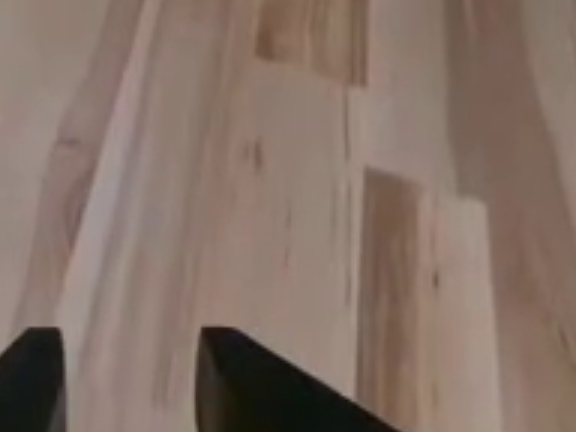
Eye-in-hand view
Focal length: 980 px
### I'd like the distance from the camera to the spot at pixel column 142, row 19. Answer in cm. No need to be exact.
35 cm.

### I'd like the distance from the camera to the spot at pixel column 115, row 175. Answer in cm. No need to be exact.
30 cm.

### I'd like the distance from the camera to the spot at pixel column 217, row 64. Answer in cm. No need to be exact.
35 cm.

### I'd like the distance from the camera to the spot at pixel column 439, row 178. Answer in cm. No need to be exact.
35 cm.

### I'd like the distance from the camera to the spot at pixel column 43, row 370. Answer in cm. No need to be exact.
9 cm.

### I'd like the distance from the camera to the spot at pixel column 337, row 382. Answer in cm. No need to be exact.
28 cm.

